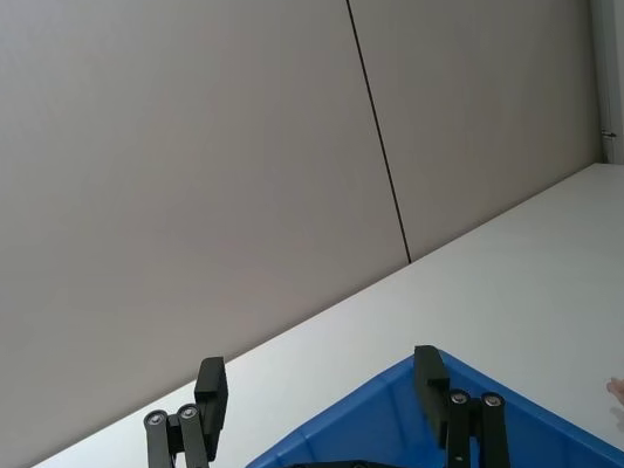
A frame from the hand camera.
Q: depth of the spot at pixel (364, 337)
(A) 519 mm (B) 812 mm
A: (A)
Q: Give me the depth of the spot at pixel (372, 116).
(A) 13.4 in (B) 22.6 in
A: (B)
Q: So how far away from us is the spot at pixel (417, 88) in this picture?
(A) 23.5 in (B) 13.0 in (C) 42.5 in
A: (A)
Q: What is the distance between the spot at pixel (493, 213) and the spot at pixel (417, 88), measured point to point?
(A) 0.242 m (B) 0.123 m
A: (A)
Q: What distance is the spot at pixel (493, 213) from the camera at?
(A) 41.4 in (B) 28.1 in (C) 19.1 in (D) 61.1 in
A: (B)
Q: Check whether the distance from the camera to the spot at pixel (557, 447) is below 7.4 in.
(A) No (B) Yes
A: (A)
